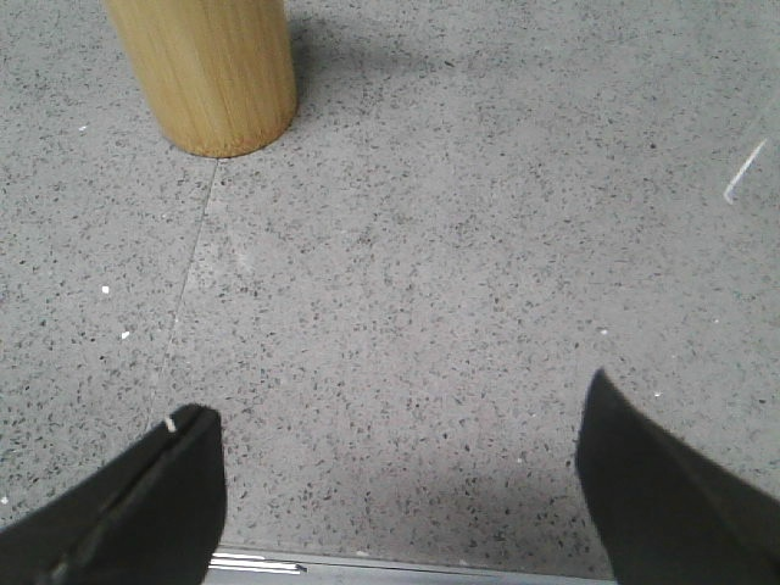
**How much approach distance remains between the fingertips and the bamboo holder at [207, 66]?
Options: 35.6 cm | 5.7 cm | 10.4 cm | 19.3 cm**
19.3 cm

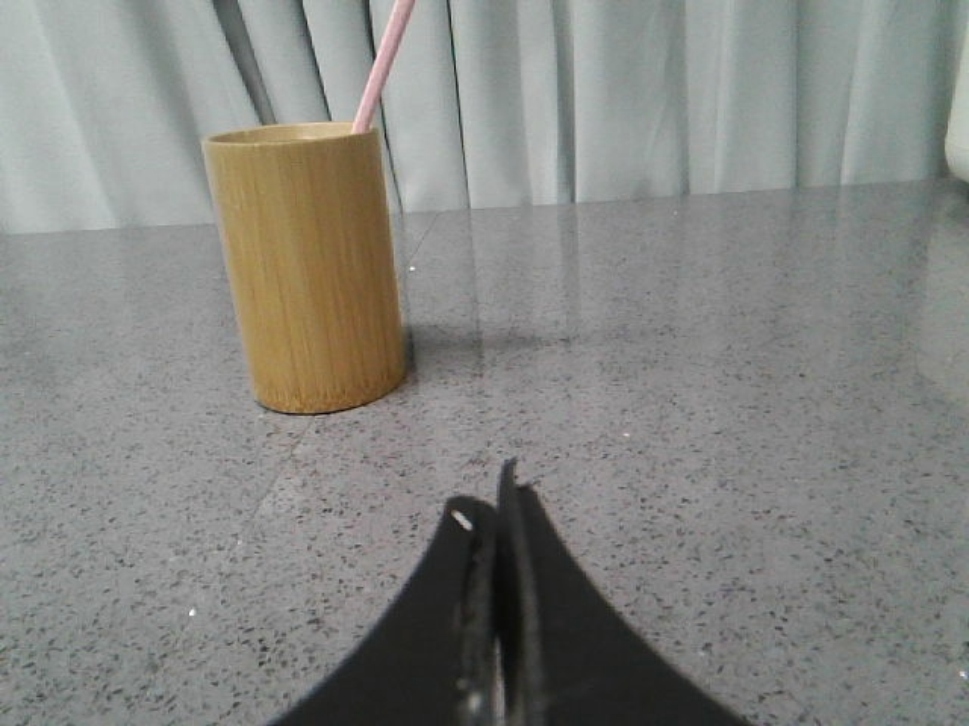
**How much approach distance remains between the fingertips and the cylinder at [309, 269]?
Options: 5.2 cm | 11.0 cm | 23.1 cm | 48.4 cm**
23.1 cm

